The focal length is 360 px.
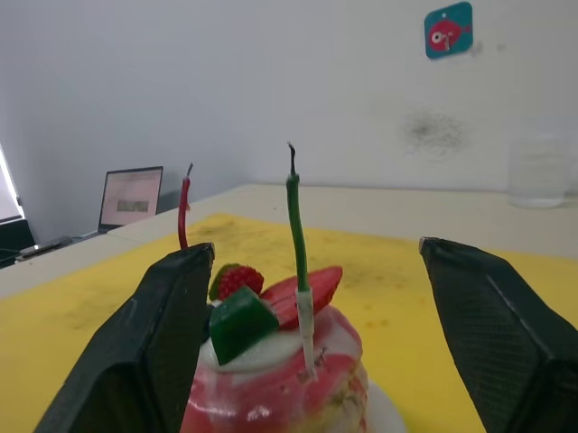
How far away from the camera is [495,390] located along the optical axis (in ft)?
0.222

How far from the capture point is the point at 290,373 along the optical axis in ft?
0.339

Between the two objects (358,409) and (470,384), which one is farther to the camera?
(358,409)

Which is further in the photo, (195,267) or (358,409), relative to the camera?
(358,409)

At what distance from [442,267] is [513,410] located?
3.5cm

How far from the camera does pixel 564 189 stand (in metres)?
0.482

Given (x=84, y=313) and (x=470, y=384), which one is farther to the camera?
(x=84, y=313)

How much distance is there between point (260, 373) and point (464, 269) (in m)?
0.064

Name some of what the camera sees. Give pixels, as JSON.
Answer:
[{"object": "red candle", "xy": [183, 210]}, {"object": "green candle", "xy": [297, 230]}]

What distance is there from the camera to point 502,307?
65mm

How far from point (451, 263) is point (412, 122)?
632 millimetres

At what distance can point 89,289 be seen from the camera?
39.6 centimetres

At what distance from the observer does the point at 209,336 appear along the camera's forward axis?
116 mm

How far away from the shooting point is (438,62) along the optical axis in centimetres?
59.9

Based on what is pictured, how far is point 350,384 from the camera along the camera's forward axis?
11.0 centimetres

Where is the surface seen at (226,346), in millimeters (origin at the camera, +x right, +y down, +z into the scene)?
(-19, 40, 108)

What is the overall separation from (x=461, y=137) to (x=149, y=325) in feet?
2.146

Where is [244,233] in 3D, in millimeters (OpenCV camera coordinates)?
(-63, 25, 510)
